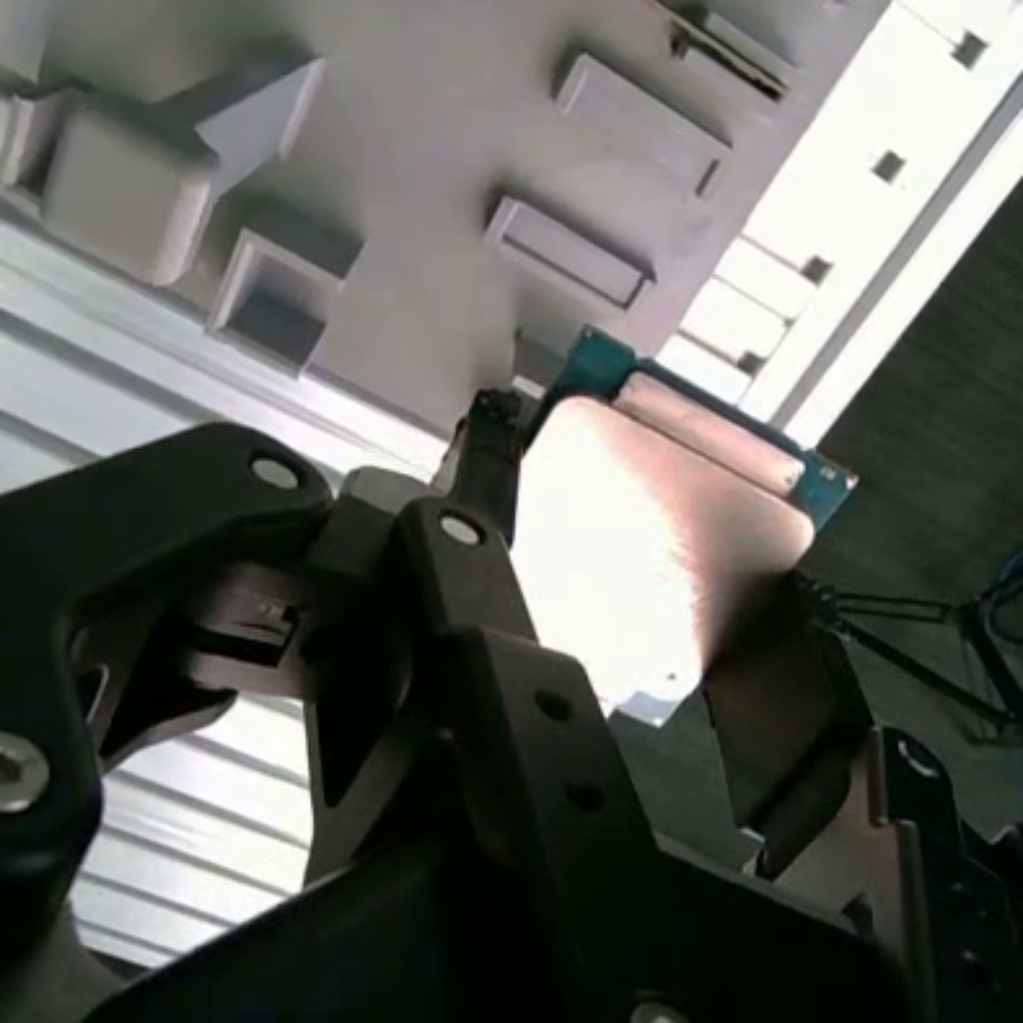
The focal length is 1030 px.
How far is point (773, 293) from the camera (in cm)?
36.4
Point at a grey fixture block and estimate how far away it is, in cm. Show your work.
Position in the image: (529, 236)
Edge pixels: (493, 217), (637, 300)
Apparent size = √((637 - 493)² + (300 - 217)²) = 166 px
True size ≈ 5.5 cm
Depth = focal length × true size / apparent size = 1030 × 5.5 / 166 = 34.1 cm
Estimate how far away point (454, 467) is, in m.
0.129
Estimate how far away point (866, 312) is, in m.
0.367
